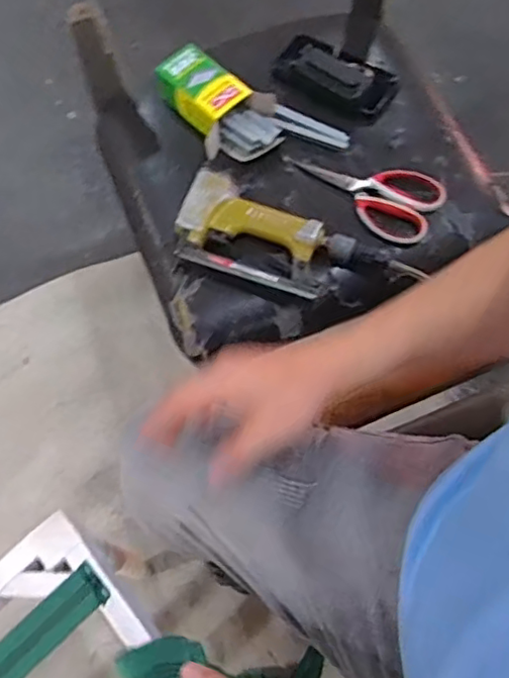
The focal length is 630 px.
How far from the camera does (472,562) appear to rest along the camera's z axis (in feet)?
1.210

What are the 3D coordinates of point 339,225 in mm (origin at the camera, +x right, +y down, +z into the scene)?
(106, -140, 785)

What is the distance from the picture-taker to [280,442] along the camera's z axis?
52.7cm

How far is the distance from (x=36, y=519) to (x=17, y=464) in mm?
123

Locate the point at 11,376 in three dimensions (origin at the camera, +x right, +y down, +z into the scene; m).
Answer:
(-0.479, 0.074, 1.242)

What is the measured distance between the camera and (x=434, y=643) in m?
0.407

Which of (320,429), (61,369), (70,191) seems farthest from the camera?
(70,191)

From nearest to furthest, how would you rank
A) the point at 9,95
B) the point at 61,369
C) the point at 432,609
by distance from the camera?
the point at 432,609 < the point at 61,369 < the point at 9,95

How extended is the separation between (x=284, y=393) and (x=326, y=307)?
0.819 feet

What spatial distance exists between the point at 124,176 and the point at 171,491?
460 mm

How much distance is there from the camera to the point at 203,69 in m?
0.819

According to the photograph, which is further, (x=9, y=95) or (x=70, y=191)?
(x=9, y=95)

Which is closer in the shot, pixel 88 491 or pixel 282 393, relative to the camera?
pixel 282 393

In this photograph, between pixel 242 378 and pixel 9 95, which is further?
pixel 9 95

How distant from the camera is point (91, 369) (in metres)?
1.235

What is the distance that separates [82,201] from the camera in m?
1.359

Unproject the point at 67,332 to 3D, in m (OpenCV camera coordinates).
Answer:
(-0.374, -0.012, 1.258)

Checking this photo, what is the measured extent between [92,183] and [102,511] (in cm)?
70.7

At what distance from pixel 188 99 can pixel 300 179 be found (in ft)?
0.602

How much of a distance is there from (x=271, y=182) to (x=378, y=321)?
0.362 metres

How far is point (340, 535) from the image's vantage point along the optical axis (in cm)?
52.5

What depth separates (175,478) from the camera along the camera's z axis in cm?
58.8

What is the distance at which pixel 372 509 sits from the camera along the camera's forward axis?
1.725ft
